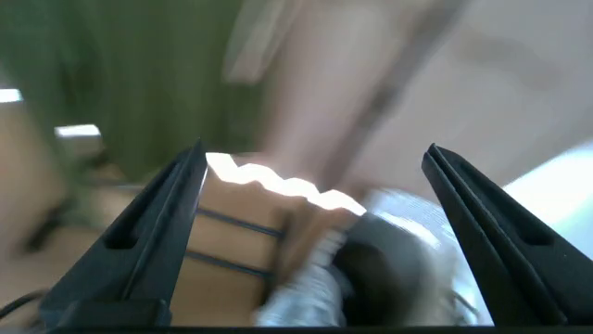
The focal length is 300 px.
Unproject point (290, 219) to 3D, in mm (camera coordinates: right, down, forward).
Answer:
(-21, 192, 1137)

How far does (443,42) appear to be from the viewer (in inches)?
29.76

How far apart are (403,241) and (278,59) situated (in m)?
0.687

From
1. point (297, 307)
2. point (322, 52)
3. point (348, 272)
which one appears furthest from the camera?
point (348, 272)

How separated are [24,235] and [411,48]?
1.194 m

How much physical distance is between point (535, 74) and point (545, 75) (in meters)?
0.026

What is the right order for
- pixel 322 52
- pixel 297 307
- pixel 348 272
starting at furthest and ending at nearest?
1. pixel 348 272
2. pixel 322 52
3. pixel 297 307

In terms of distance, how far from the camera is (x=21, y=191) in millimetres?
905

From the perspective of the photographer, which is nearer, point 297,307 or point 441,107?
point 297,307

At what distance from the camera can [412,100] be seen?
919 millimetres

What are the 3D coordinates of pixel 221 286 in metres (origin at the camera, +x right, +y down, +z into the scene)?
(-0.237, 0.375, 0.956)

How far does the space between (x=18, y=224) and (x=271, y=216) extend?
763 mm

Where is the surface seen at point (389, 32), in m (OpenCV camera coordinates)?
(0.233, -0.338, 0.748)

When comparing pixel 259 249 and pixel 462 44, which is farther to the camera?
pixel 259 249

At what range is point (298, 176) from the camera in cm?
126.4

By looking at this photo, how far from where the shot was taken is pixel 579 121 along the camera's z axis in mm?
828

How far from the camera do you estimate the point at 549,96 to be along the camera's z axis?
83.8 centimetres

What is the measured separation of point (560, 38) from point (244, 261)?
42.20 inches

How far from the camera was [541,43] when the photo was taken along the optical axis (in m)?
0.738

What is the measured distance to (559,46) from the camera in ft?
2.428

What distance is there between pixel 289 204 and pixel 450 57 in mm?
726

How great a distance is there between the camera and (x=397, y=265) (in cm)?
100.6

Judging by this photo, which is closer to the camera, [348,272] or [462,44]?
[462,44]
